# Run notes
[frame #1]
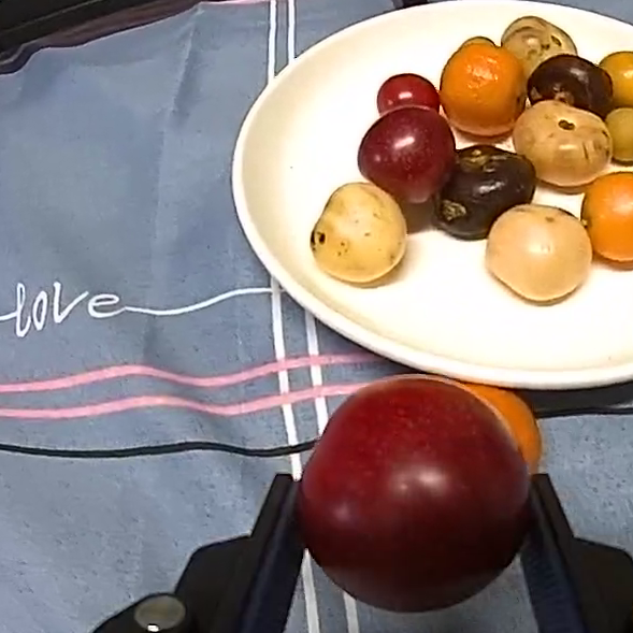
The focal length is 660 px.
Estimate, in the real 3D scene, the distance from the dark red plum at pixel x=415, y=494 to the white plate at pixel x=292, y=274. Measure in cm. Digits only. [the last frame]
16
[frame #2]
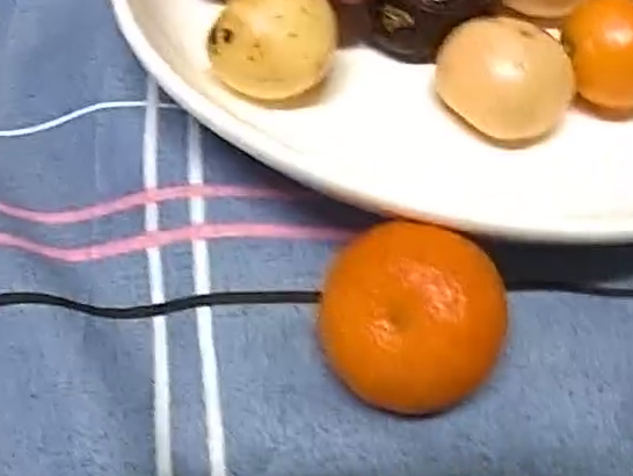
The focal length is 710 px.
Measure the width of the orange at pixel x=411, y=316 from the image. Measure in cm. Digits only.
4
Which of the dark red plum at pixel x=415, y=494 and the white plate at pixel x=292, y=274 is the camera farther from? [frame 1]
white plate
